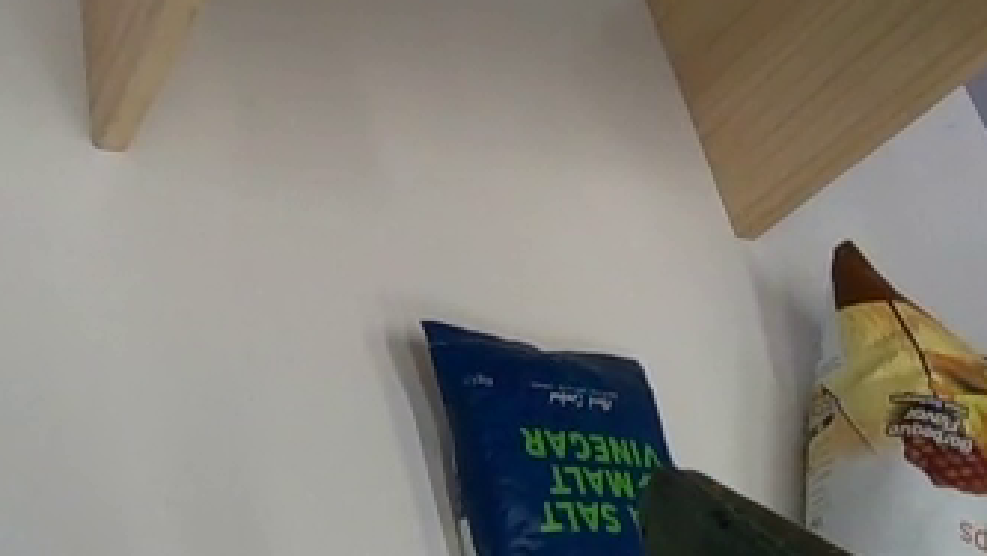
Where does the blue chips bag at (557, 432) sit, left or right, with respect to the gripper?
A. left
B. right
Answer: B
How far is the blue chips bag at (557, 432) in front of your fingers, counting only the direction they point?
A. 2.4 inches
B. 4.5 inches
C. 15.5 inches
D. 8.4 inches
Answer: D
